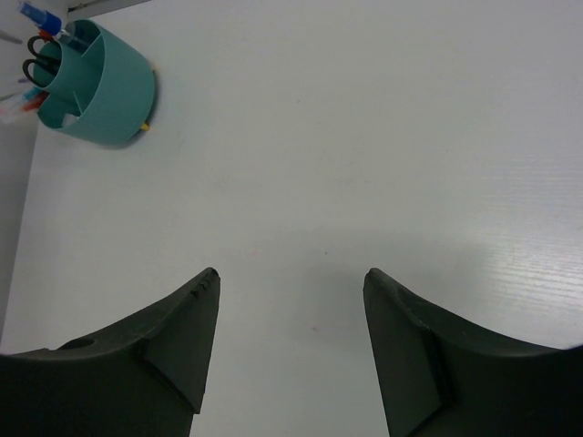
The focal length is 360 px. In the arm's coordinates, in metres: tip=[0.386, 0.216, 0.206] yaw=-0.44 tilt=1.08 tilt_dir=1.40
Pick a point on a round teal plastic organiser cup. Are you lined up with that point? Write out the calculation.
Round teal plastic organiser cup: pixel (102, 90)
Going straight down, the gripper lands at: (396, 280)
Offset right in the picture ≈ -0.311 m
Offset up in the picture ≈ 0.227 m
Picture right, in the arm's axes = (cos(yaw), sin(yaw)) = (cos(-0.44), sin(-0.44)) = (0.905, -0.426)
Picture up, in the arm's axes = (-sin(yaw), cos(yaw)) = (0.426, 0.905)
Move = offset right × picture right + offset up × picture up = -0.311 × (0.905, -0.426) + 0.227 × (0.426, 0.905) = (-0.185, 0.338) m
Target = tip + move = (0.386, 0.216) + (-0.185, 0.338) = (0.201, 0.554) m
Distance to move = √((-0.185)² + 0.338²) = 0.385 m
Lined up (within 0.02 m)? 0.385 ≥ 0.02, so no
